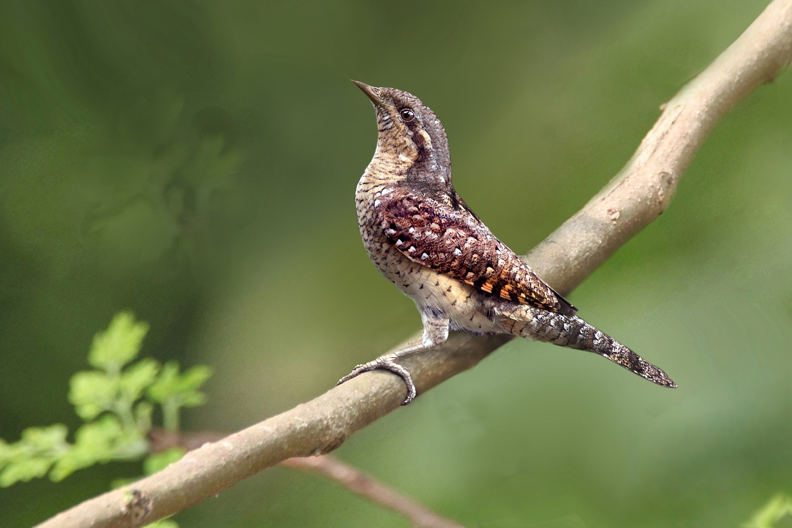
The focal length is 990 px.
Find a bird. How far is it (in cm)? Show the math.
Pixel: (453, 251)
Opposite edges: (353, 80), (669, 387)
Size in pixels = √((669 - 353)² + (387 - 80)²) = 441 px
True size ≈ 16.0 cm
Distance from the camera = focal length · true size / size in pixels = 990 · 16.0 / 441 = 35.9 cm
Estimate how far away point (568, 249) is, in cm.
40.5
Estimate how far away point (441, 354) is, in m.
0.374
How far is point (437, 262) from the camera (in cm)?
35.6
